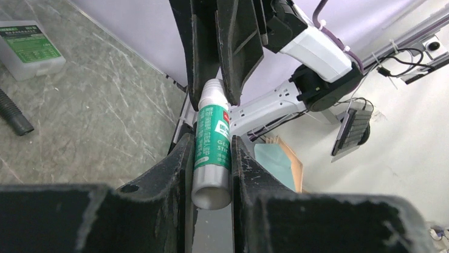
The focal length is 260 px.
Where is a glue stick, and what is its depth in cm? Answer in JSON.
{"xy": [212, 163], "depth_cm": 9.9}
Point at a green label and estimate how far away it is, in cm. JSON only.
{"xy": [31, 46], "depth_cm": 49.2}
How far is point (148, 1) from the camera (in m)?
0.722
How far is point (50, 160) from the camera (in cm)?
45.2
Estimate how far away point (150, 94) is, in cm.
72.4
